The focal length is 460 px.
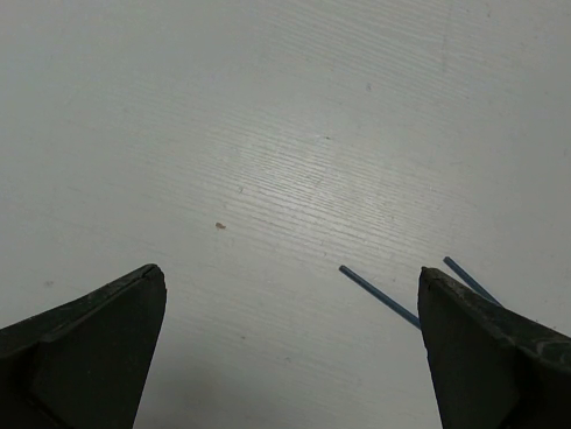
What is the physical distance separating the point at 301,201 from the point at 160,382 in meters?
0.159

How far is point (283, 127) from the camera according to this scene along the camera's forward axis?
0.341 metres

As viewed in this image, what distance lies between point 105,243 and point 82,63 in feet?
0.432

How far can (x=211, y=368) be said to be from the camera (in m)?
0.314

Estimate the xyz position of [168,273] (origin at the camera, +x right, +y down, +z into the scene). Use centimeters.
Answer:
(-8.1, 4.1, 32.1)

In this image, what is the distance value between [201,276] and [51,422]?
0.237 m

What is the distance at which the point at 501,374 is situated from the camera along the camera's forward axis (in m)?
0.082

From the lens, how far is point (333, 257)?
330 millimetres

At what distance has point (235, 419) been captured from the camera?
311mm

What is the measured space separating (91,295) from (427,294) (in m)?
0.093

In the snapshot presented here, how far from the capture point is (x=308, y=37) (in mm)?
352

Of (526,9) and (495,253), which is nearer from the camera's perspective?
(495,253)

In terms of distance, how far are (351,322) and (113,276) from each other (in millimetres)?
169

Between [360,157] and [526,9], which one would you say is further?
[526,9]

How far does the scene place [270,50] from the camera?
349 mm

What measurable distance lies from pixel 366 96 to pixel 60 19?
0.232 metres

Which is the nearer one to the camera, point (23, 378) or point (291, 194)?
point (23, 378)

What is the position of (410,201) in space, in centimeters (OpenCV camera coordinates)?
(9.4, -1.0, 34.0)

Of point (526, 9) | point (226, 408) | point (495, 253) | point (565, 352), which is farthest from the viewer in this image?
point (526, 9)

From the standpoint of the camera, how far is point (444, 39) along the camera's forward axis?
0.360 meters

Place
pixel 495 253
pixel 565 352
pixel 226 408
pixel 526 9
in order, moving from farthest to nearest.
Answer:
1. pixel 526 9
2. pixel 495 253
3. pixel 226 408
4. pixel 565 352

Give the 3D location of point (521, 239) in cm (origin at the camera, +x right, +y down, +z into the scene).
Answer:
(18.1, 1.9, 34.1)

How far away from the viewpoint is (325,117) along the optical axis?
1.129ft
